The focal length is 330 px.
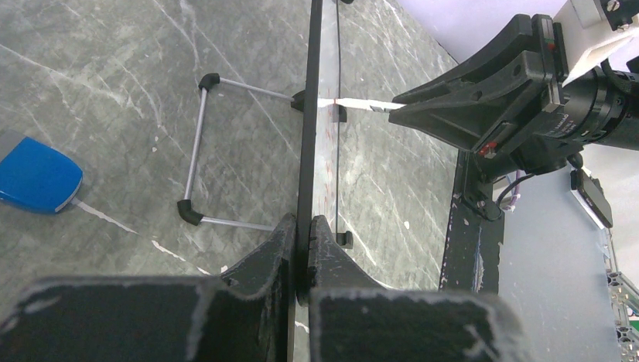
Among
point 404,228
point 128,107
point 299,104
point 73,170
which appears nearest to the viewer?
point 73,170

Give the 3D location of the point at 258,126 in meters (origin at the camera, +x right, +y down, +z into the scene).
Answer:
(-0.065, -0.058, 0.358)

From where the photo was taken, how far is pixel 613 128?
0.814 feet

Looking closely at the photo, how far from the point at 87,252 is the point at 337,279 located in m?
0.236

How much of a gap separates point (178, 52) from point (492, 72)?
0.291m

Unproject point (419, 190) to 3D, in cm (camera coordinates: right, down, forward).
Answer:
(14.2, 1.4, 47.1)

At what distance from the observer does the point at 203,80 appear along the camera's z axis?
1.098ft

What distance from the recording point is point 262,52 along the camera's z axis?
39.8cm

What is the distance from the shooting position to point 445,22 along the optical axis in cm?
67.4

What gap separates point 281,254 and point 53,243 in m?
0.220

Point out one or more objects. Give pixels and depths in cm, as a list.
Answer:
- whiteboard [309,110]: 14.4 cm

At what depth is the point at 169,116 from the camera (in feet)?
1.006

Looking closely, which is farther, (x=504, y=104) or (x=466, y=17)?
(x=466, y=17)

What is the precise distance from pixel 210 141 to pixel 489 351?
1.049 ft

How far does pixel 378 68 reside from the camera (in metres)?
0.520

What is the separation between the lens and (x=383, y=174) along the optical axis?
1.448 ft

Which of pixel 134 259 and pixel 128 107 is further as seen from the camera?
pixel 128 107

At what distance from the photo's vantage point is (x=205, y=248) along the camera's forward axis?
0.285m
